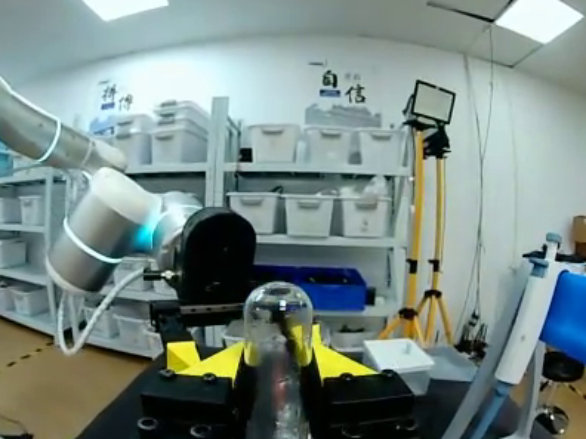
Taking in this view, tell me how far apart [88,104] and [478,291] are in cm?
395.3

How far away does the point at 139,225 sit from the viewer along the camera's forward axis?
1.191 ft

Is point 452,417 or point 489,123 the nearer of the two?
point 452,417

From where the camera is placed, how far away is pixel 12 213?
2.065m

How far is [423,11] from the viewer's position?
1822mm

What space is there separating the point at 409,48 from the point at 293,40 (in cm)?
100.9

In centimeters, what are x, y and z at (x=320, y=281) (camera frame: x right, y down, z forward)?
(18.3, 41.1, 204.7)

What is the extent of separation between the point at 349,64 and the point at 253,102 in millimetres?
857

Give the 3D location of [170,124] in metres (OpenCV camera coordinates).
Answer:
(-0.773, -0.613, 1.827)

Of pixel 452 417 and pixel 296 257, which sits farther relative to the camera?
pixel 296 257

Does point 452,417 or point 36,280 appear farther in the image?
point 36,280

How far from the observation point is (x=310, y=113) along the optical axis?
2.327 metres

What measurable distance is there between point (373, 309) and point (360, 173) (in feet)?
2.640

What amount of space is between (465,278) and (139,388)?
248.4cm

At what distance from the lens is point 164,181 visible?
2.261m

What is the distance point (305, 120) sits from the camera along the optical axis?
232.9 cm

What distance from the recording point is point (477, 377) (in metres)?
0.274

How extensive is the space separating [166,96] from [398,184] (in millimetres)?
2002

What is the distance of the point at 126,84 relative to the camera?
2.396m

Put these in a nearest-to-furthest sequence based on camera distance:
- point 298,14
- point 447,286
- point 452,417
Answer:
point 452,417 → point 298,14 → point 447,286

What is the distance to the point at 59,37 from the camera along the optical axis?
6.176 ft

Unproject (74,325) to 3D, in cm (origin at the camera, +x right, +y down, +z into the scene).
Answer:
(-168.9, 81.3, 188.5)

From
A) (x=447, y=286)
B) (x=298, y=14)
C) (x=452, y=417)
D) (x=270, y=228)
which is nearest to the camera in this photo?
(x=452, y=417)
